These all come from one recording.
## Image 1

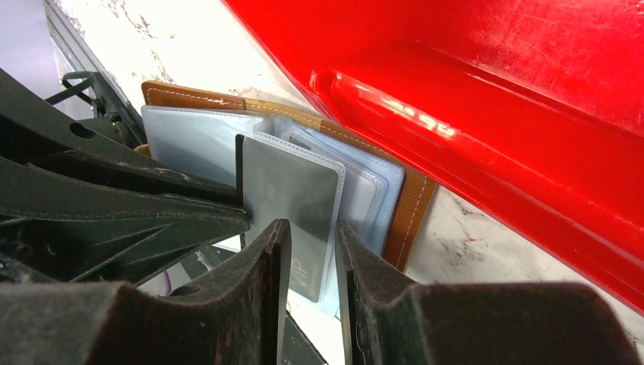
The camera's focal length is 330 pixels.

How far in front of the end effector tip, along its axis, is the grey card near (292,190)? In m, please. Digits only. 0.014
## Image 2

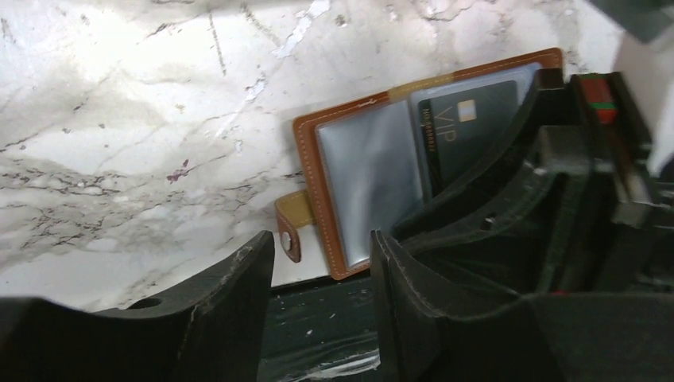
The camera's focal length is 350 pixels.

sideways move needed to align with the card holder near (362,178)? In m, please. right: 0.020
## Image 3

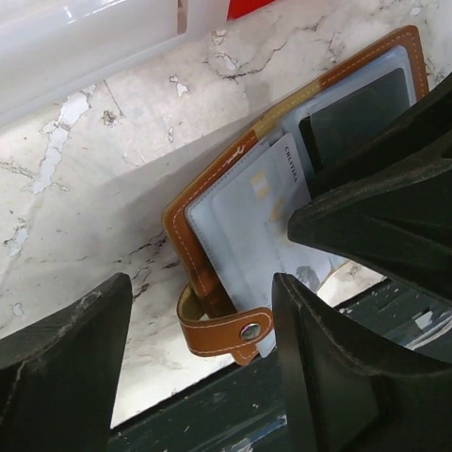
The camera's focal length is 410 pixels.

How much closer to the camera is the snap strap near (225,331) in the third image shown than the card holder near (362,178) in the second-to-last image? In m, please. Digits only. 0.035
